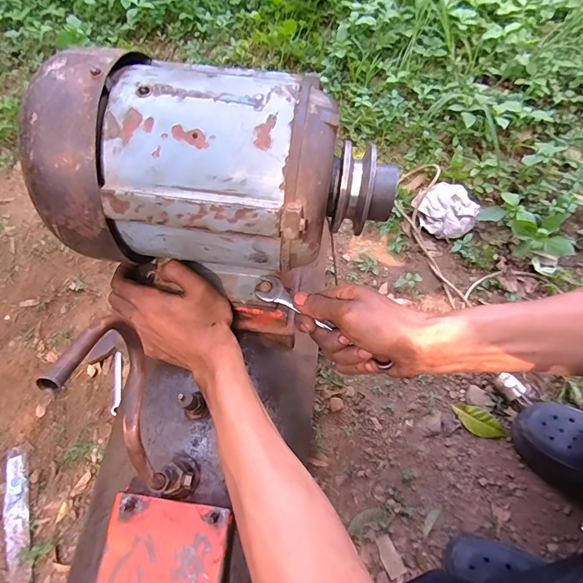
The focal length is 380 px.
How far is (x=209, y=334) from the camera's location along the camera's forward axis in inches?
13.69

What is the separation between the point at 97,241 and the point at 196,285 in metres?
0.088

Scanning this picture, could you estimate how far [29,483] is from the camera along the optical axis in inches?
23.58

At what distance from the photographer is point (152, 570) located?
30.2 cm

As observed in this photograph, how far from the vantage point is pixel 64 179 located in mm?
254

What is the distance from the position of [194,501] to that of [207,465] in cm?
3.2

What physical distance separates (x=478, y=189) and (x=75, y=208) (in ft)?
2.661

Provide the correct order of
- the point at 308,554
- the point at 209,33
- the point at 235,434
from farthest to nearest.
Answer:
the point at 209,33 → the point at 235,434 → the point at 308,554

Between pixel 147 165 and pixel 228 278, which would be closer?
pixel 147 165

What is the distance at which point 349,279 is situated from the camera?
0.769 metres

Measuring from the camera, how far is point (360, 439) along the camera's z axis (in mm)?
640

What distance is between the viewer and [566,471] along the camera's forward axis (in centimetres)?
57.7

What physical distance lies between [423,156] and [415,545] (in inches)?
30.47

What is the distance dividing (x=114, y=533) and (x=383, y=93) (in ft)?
3.277

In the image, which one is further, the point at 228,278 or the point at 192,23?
the point at 192,23

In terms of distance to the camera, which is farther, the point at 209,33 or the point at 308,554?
the point at 209,33

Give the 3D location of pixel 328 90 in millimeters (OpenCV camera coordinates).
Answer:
(90, -492, 950)

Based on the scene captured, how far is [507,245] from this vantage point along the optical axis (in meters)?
0.818

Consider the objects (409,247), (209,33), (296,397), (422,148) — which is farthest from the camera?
(209,33)

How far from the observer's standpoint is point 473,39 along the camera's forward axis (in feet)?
3.130

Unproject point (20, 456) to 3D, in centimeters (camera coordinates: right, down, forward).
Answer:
(-46.4, 28.3, 61.8)

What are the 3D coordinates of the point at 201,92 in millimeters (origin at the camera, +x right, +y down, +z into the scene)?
(-62, -137, 262)

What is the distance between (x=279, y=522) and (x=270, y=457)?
0.043m
